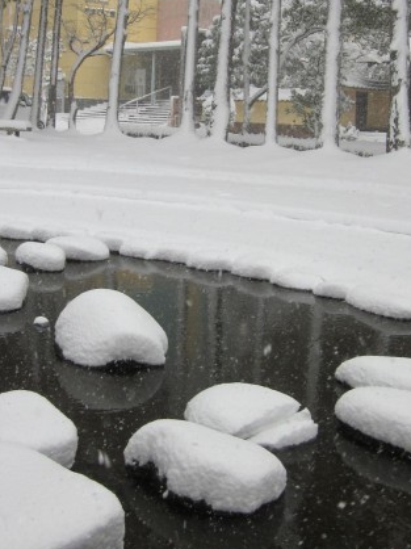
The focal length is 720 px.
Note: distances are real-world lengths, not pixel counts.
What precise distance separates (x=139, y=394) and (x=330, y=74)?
11.3 m

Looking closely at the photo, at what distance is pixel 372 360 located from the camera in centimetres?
576

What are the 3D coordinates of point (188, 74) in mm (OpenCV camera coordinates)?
(-434, -5119, 18133)

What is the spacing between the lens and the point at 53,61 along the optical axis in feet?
79.3

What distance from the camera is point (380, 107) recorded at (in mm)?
31660

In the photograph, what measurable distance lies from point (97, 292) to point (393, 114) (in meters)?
9.55

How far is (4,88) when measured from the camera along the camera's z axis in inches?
1358

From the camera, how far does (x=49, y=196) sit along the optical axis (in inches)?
453

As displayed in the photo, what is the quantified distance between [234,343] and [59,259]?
3.06m

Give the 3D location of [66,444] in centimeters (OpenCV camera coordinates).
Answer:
(-81, 98, 422)

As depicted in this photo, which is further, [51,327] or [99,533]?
[51,327]

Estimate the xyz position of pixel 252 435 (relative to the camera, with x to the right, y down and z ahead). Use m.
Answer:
(0.29, 1.02, 4.73)

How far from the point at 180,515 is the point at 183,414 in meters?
1.18

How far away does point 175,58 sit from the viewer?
38.3 m

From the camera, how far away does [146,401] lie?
5326 millimetres

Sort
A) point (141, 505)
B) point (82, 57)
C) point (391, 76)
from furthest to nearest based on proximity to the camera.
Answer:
1. point (82, 57)
2. point (391, 76)
3. point (141, 505)

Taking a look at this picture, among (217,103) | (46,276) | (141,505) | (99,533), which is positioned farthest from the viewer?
(217,103)

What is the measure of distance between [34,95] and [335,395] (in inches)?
794

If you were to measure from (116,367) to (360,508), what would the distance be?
2356 mm

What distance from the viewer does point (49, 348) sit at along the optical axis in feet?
20.5

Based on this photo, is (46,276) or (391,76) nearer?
(46,276)

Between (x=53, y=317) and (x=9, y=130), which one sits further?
(x=9, y=130)

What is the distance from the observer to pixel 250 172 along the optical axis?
42.7 feet
